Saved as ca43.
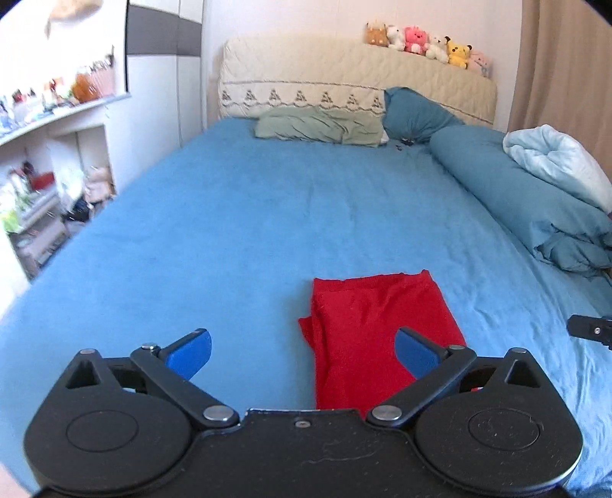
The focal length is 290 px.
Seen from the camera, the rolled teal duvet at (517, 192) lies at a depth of 62.2 centimeters.
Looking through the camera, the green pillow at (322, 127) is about 124.3 centimeters away.
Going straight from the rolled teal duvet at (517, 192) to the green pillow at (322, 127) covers 93.0 centimeters.
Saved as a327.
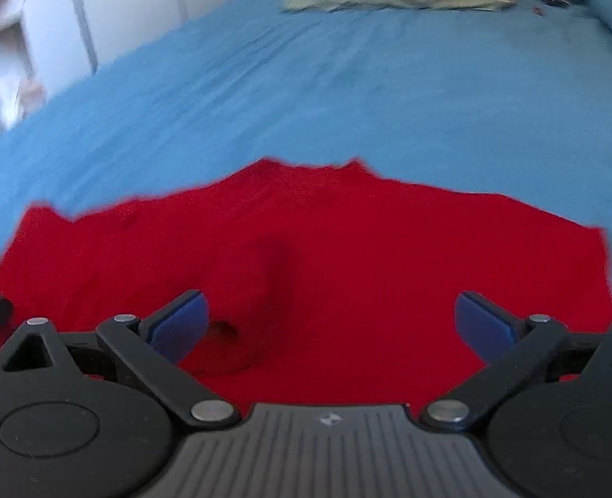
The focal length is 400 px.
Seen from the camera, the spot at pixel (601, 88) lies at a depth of 39.8 centimeters.
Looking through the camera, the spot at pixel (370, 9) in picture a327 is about 88.6 centimeters away.
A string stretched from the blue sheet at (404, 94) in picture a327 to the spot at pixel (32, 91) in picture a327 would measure 92.6 centimeters.
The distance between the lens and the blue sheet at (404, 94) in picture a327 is 44.8 centimeters.
